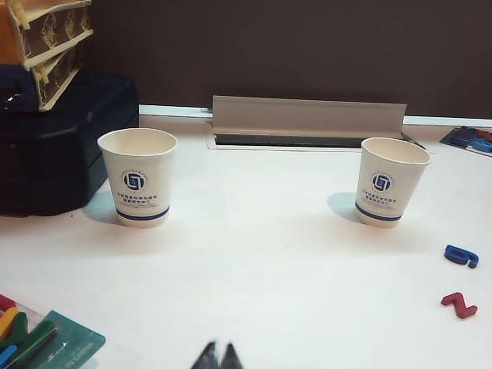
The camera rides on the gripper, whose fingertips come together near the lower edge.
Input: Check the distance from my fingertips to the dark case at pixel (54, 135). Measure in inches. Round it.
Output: 14 inches
